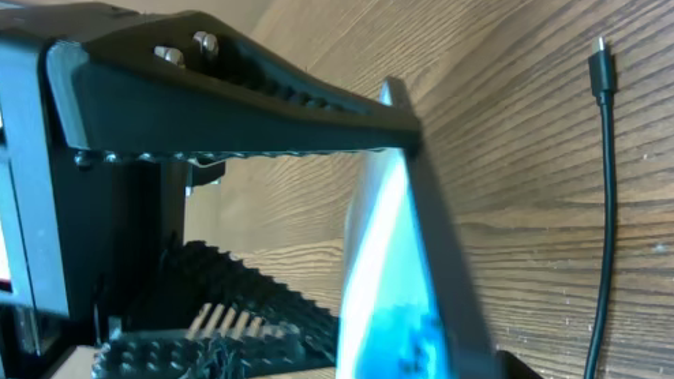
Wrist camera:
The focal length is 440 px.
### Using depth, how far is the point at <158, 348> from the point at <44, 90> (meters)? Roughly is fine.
Just about 0.08 m.

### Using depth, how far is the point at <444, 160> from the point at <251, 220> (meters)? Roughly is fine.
Just about 0.46 m.

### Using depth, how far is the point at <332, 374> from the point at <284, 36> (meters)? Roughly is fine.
Just about 0.45 m.

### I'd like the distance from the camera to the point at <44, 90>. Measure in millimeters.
Roughly 87 mm from the viewpoint.

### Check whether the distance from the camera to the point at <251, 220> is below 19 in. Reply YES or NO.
NO

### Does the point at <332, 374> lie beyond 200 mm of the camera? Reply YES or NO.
YES

